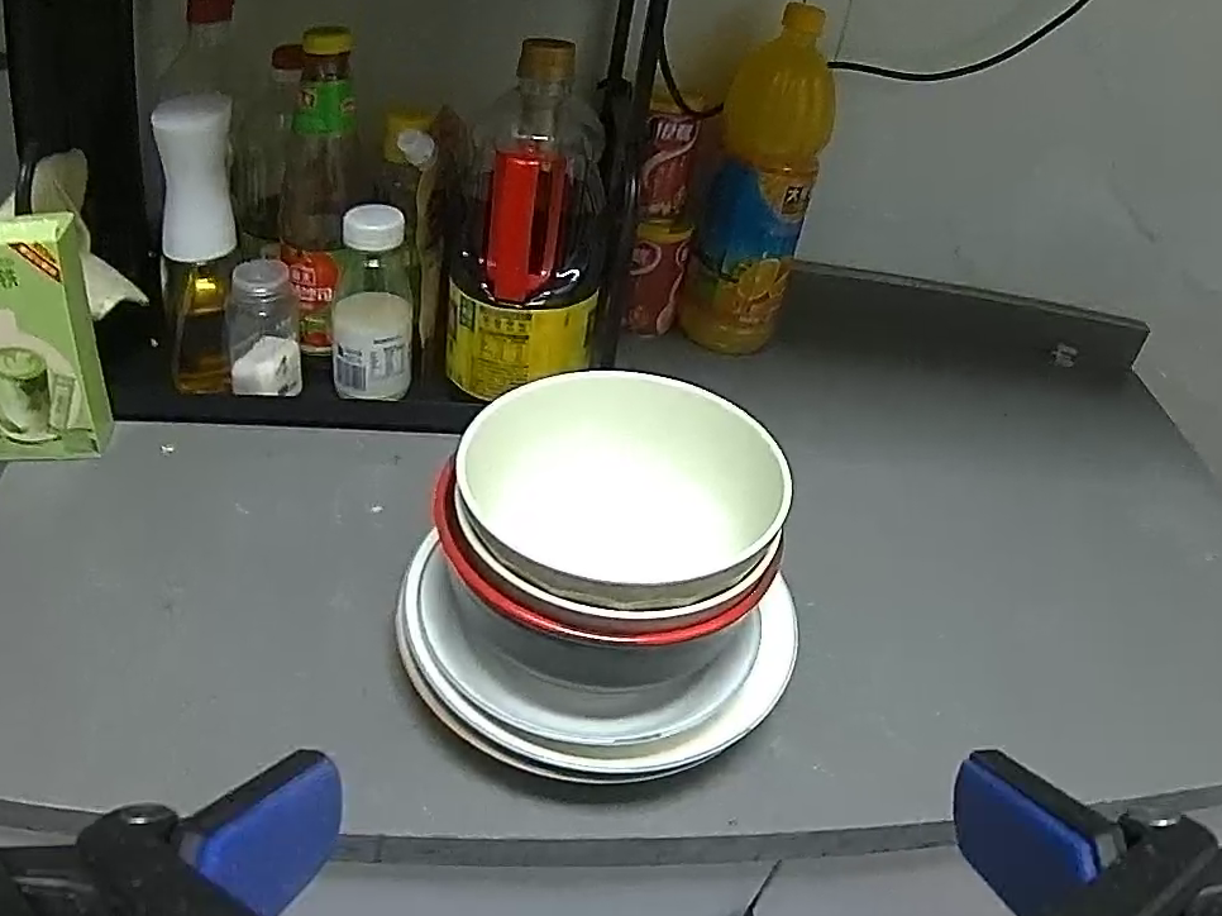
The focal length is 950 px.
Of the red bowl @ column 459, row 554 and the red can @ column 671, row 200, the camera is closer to the red bowl.
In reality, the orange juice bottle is 6.8 centimeters wide.
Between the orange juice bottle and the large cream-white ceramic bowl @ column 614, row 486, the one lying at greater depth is the orange juice bottle.
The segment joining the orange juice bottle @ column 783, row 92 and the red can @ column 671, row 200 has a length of 11.8 centimeters.
